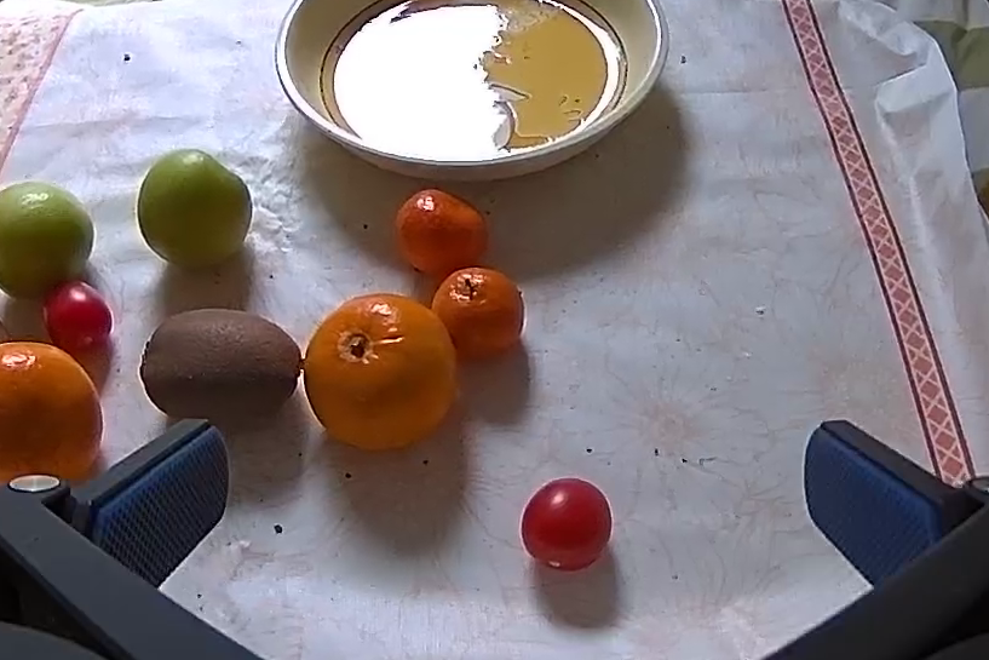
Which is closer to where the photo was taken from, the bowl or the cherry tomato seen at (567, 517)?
the cherry tomato
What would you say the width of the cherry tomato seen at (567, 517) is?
3.1 cm
